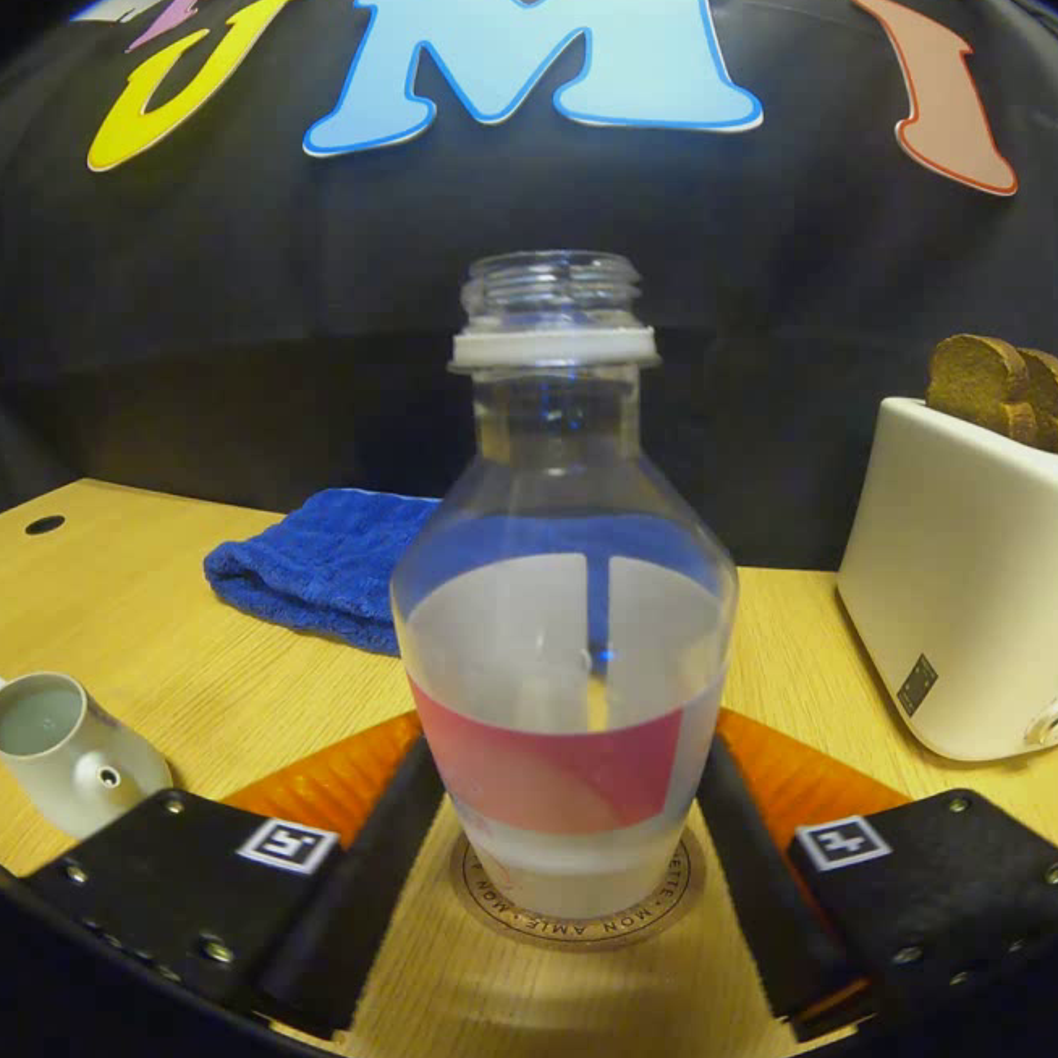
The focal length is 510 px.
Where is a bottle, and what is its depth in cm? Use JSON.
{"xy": [565, 571], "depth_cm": 7.8}
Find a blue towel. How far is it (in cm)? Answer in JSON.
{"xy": [298, 575], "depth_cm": 27.3}
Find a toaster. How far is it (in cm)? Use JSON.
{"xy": [989, 664], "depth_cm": 14.3}
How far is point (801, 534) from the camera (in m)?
0.374
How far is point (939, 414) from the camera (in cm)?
21.8
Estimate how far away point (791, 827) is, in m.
0.076
